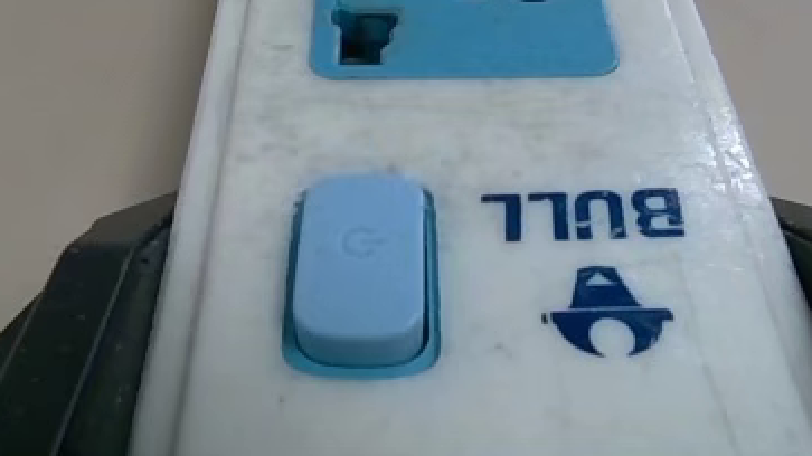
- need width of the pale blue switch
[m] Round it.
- About 0.01m.
